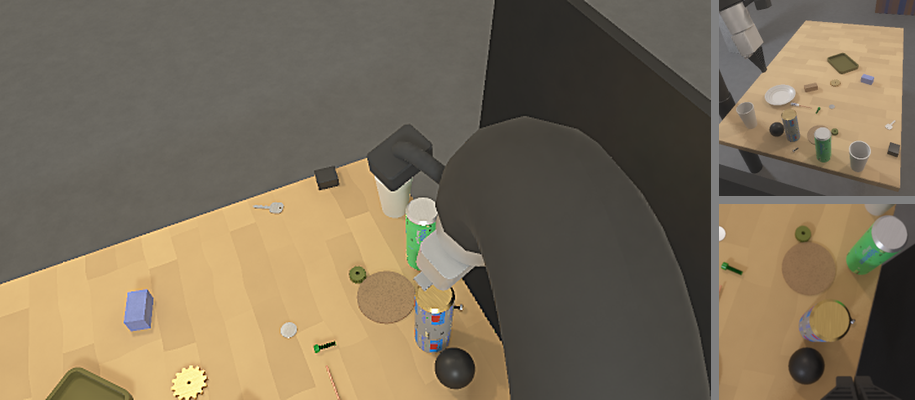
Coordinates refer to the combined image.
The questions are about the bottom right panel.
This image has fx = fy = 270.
1. Is the bolt at (730, 268) less than 0.7 metres away from the gripper tips or not? (Y/N)
Y
2. wrist camera: gripper needs up or down to point at the gear at (804, 231)?
up
3. To aim at the coaster at (808, 268), where should the TCP go, across and up or down?
0.04 metres to the left; 0.06 metres up
